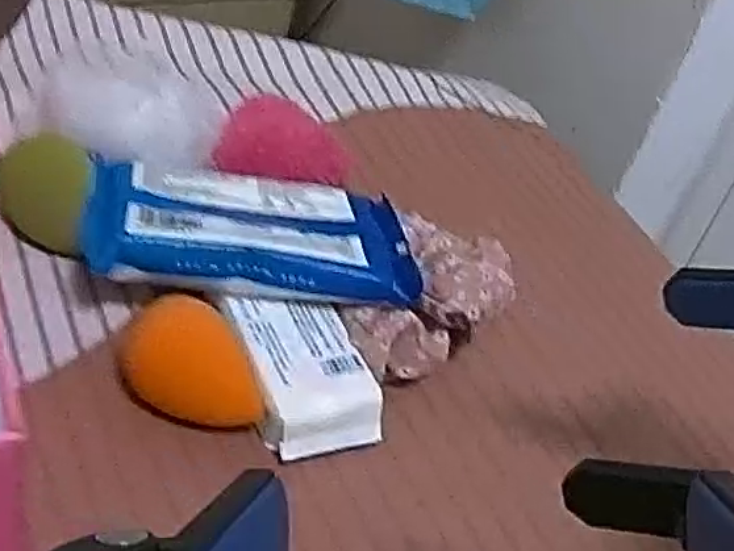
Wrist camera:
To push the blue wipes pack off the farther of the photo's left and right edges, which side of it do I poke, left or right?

left

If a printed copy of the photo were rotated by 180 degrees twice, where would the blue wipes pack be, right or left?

left

